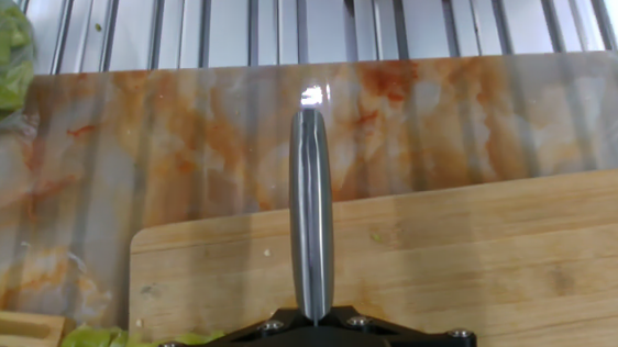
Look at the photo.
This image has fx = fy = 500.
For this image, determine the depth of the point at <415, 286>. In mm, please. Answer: Estimated at 309 mm.
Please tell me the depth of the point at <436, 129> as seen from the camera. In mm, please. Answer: The point at <436, 129> sits about 370 mm away.
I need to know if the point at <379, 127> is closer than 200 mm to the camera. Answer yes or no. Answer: no
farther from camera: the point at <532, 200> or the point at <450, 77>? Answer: That would be the point at <450, 77>.
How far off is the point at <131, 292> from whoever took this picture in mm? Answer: Around 318 mm.
